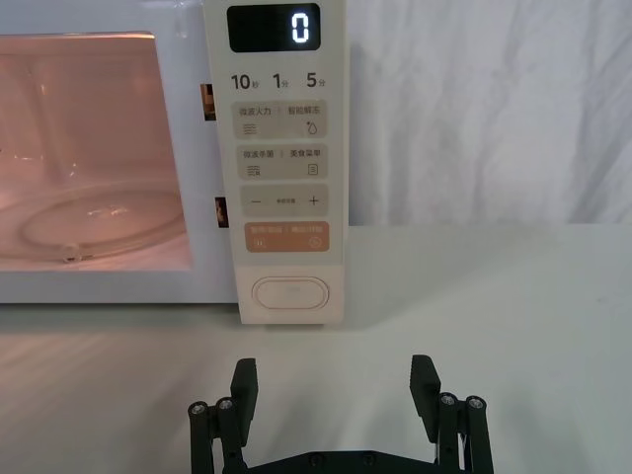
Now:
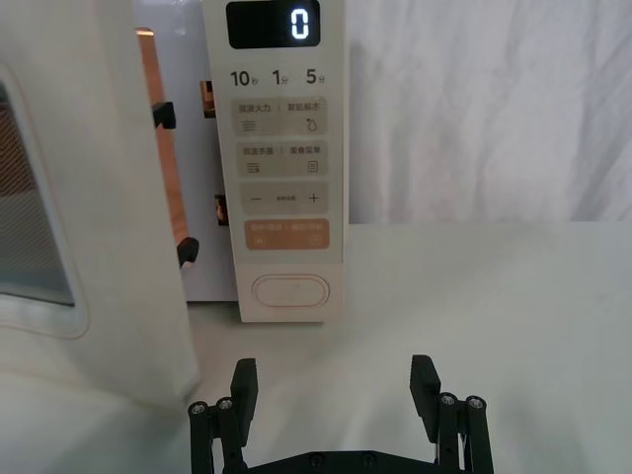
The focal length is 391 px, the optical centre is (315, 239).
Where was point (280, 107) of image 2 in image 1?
[281, 110]
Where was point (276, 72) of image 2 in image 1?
[276, 76]
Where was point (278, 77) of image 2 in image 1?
[279, 80]
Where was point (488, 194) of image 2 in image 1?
[487, 195]
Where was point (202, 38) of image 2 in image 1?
[203, 41]
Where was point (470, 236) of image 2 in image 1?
[469, 238]
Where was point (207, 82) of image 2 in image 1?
[208, 85]
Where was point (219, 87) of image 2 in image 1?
[220, 90]
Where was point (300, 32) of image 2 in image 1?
[301, 35]
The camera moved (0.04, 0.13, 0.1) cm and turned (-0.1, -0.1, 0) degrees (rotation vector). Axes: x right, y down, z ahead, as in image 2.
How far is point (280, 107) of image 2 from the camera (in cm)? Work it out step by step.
In image 1: (281, 110)
Lens distortion: small
Without the rotation = (281, 110) rotated by (0.1, 0.1, 0) degrees = (282, 109)
Shift in x = 282 − 280 = 2 px, too small to triangulate
Depth by eye ≈ 23.9 cm
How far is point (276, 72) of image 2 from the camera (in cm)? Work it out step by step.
In image 1: (276, 76)
Lens distortion: small
Without the rotation = (276, 76) rotated by (0.1, 0.1, 0) degrees = (277, 75)
Shift in y = 75 − 72 = 3 px, too small to triangulate
Depth by eye ≈ 23.1 cm
